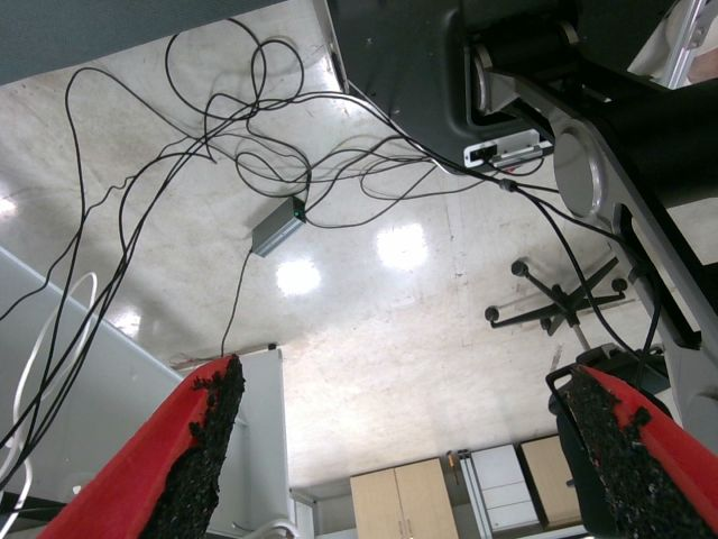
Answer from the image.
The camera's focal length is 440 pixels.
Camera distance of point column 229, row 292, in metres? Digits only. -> 1.71
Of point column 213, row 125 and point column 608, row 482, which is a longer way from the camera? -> point column 213, row 125
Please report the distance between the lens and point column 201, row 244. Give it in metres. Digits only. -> 1.48
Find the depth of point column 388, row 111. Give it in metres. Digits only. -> 0.85
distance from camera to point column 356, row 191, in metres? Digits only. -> 1.41
